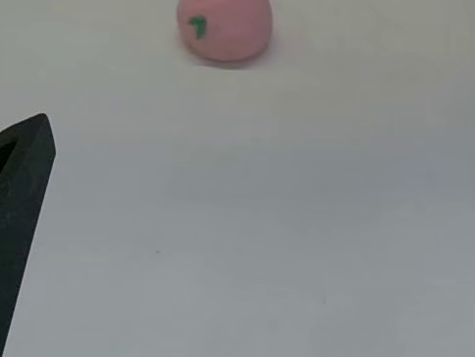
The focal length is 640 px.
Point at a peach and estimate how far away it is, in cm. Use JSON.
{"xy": [225, 18], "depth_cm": 40.8}
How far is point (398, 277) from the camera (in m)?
0.300
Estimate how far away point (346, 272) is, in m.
0.301
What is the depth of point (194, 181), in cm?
34.5
